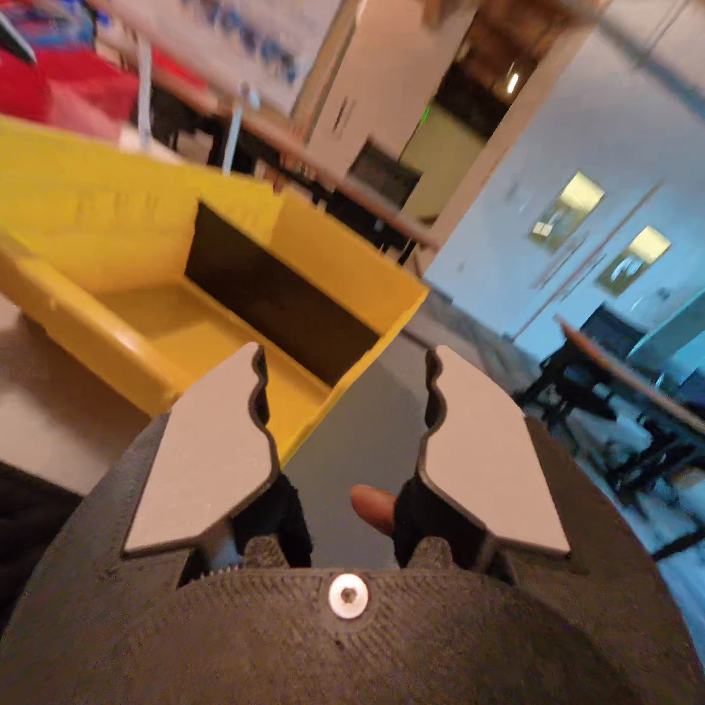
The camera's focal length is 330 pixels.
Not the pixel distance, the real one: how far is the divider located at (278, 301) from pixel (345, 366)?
81 millimeters
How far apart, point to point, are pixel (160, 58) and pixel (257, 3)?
1741 millimeters
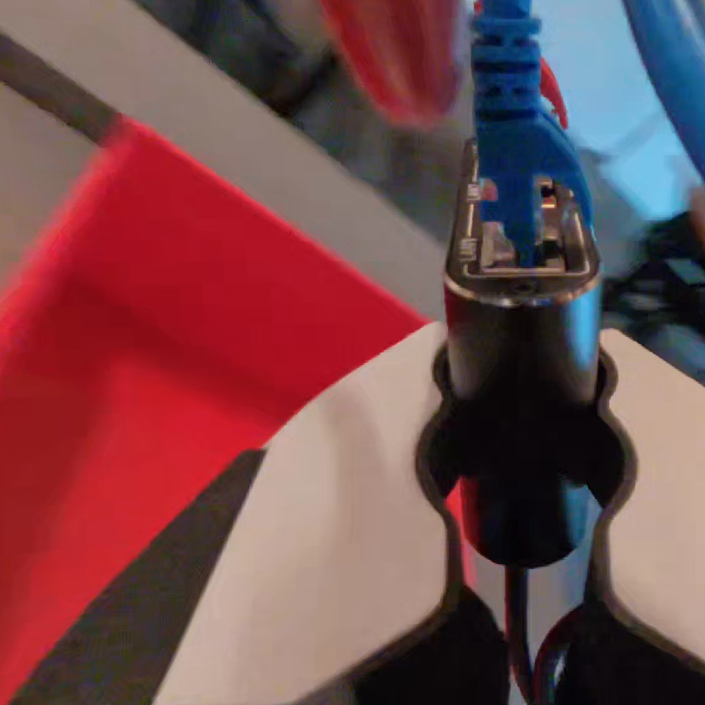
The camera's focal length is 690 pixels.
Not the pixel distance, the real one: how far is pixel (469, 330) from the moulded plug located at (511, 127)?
28 millimeters
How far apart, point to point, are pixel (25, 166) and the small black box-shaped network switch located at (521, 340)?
434 millimeters
